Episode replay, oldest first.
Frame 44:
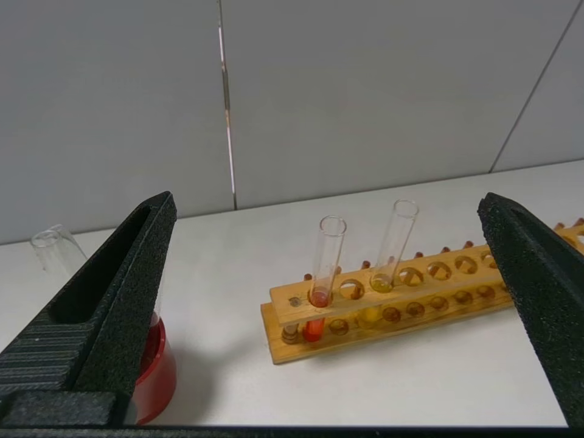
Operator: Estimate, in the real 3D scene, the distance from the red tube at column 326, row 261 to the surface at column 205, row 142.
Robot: 229 millimetres
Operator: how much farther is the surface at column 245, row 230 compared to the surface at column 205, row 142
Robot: 67 millimetres
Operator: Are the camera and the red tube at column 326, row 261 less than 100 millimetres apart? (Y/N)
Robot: N
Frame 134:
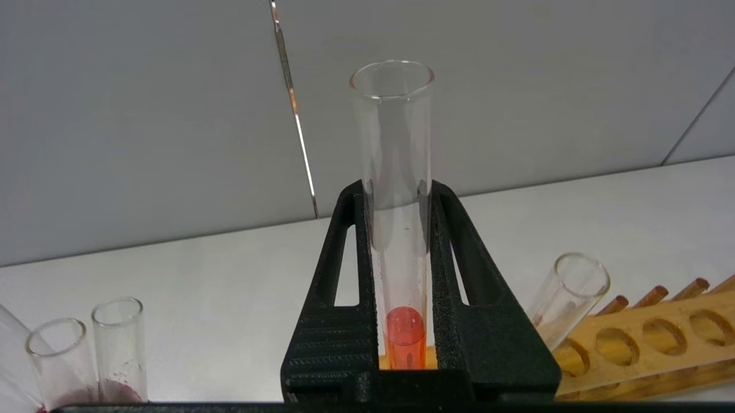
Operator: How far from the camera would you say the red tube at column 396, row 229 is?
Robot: 115 millimetres
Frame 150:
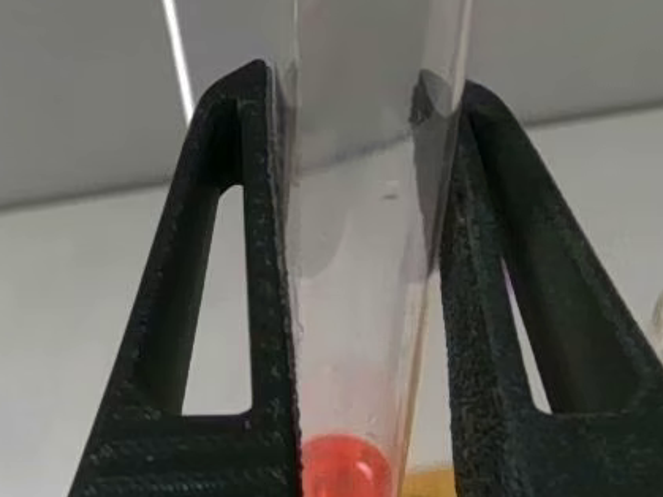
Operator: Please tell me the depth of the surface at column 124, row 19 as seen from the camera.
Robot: 388 millimetres
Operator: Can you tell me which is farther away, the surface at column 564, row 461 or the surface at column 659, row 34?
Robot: The surface at column 659, row 34
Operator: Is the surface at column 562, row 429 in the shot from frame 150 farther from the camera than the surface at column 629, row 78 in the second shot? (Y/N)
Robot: N
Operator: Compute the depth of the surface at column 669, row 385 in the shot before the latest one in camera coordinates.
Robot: 261 millimetres
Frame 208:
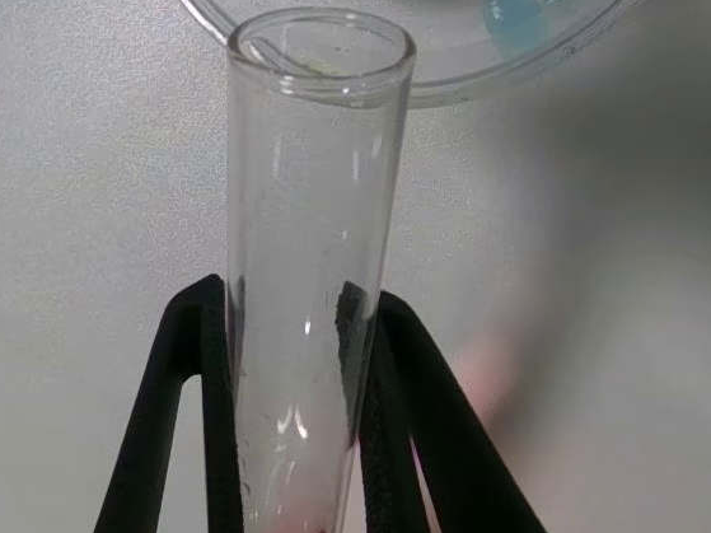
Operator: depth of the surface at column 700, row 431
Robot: 197 millimetres
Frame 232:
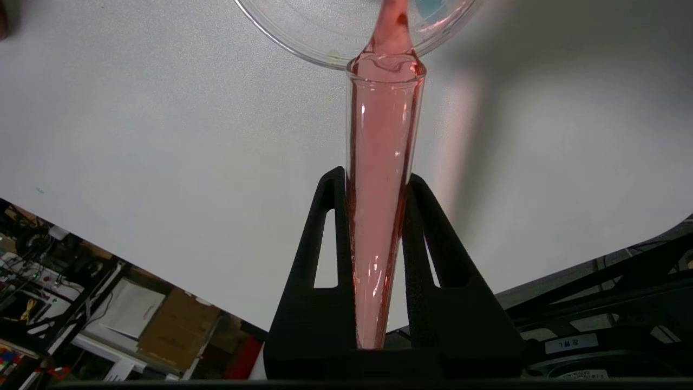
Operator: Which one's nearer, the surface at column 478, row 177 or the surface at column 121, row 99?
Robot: The surface at column 478, row 177
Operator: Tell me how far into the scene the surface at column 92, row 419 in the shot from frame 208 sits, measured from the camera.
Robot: 234 millimetres
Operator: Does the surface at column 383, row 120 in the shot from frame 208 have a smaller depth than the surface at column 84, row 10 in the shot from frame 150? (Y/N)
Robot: Y
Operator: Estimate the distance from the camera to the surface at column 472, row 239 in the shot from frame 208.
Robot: 189 millimetres
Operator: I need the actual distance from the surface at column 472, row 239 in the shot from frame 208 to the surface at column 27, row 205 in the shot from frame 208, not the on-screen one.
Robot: 113 millimetres
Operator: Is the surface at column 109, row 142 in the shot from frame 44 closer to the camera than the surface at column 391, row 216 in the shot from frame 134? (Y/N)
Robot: N
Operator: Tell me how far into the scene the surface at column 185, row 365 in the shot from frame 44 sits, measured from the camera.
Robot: 390 millimetres
